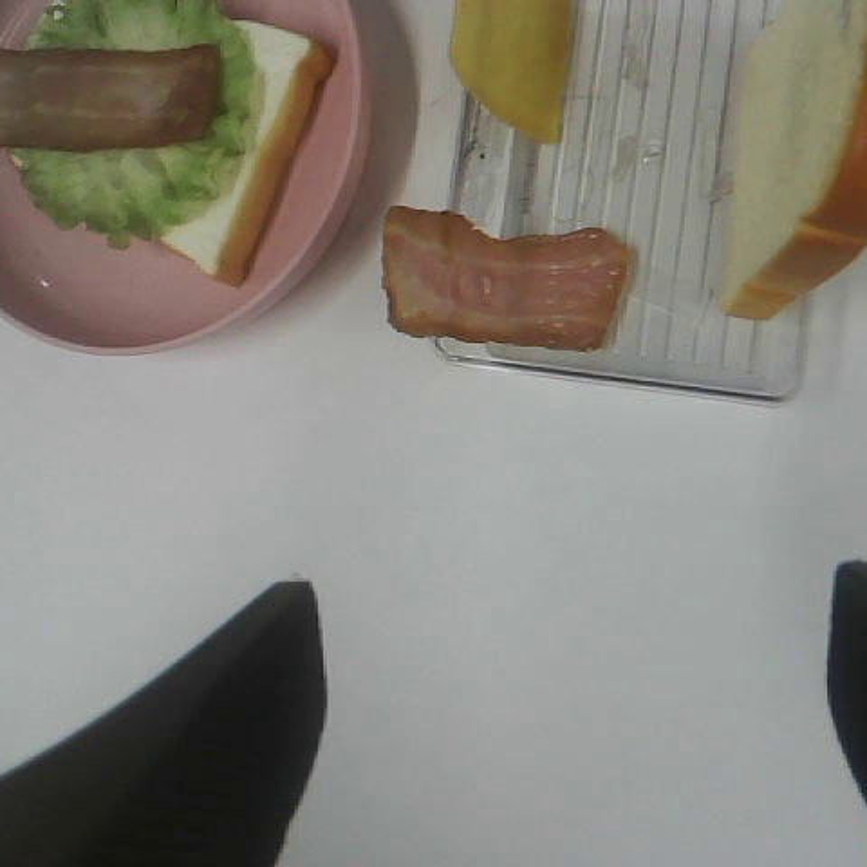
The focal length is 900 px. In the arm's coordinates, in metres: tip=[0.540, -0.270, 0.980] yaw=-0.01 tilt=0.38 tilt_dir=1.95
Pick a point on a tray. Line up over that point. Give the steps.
Tray: pixel (642, 161)
Where the gripper would land: (639, 473)
Gap right in the image ≈ -0.001 m
Gap up in the image ≈ 0.127 m
Image right, in the arm's axes = (cos(yaw), sin(yaw)) = (cos(-0.01), sin(-0.01)) = (1.000, -0.010)
Image up, in the arm's axes = (-sin(yaw), cos(yaw)) = (0.010, 1.000)
Move = gap right · image right + gap up · image up = -0.001 · (1.000, -0.010) + 0.127 · (0.010, 1.000) = (0.000, 0.127) m
Goal = tip + move = (0.540, -0.270) + (0.000, 0.127) = (0.540, -0.143) m
Length of the move = √(0.000² + 0.127²) = 0.127 m
Lined up to begin with (within 0.02 m)? 0.127 ≥ 0.02, so no
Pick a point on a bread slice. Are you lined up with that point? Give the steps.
Bread slice: pixel (842, 73)
Where the gripper would land: (639, 473)
Gap right in the image ≈ 0.056 m
Gap up in the image ≈ 0.117 m
Image right, in the arm's axes = (cos(yaw), sin(yaw)) = (cos(-0.01), sin(-0.01)) = (1.000, -0.010)
Image up, in the arm's axes = (-sin(yaw), cos(yaw)) = (0.010, 1.000)
Move = gap right · image right + gap up · image up = 0.056 · (1.000, -0.010) + 0.117 · (0.010, 1.000) = (0.057, 0.116) m
Goal = tip + move = (0.540, -0.270) + (0.057, 0.116) = (0.597, -0.154) m
Length of the move = √(0.057² + 0.116²) = 0.129 m
Lined up (within 0.02 m)? 0.129 ≥ 0.02, so no
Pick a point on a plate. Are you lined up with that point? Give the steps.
Plate: pixel (91, 297)
Where the gripper would land: (639, 473)
Gap right in the image ≈ -0.240 m
Gap up in the image ≈ 0.072 m
Image right, in the arm's axes = (cos(yaw), sin(yaw)) = (cos(-0.01), sin(-0.01)) = (1.000, -0.010)
Image up, in the arm's axes = (-sin(yaw), cos(yaw)) = (0.010, 1.000)
Move = gap right · image right + gap up · image up = -0.240 · (1.000, -0.010) + 0.072 · (0.010, 1.000) = (-0.239, 0.074) m
Goal = tip + move = (0.540, -0.270) + (-0.239, 0.074) = (0.301, -0.196) m
Length of the move = √((-0.239)² + 0.074²) = 0.250 m
Lined up (within 0.02 m)? 0.250 ≥ 0.02, so no
